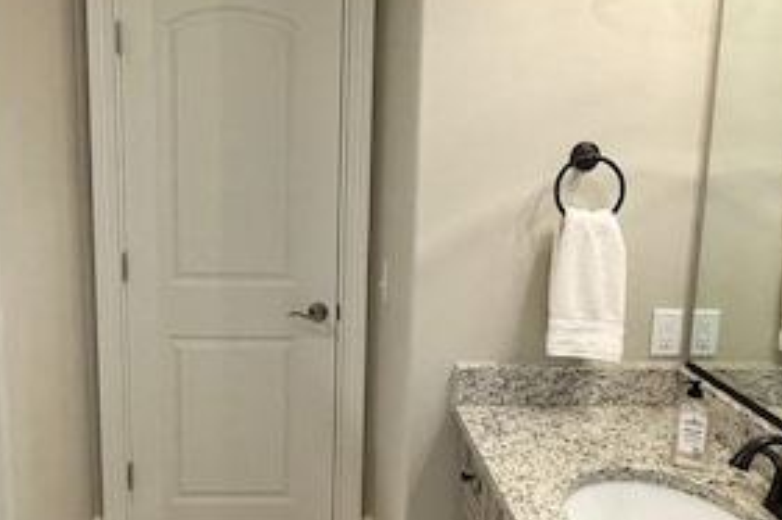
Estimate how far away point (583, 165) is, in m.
1.788
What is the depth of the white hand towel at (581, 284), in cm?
173.6
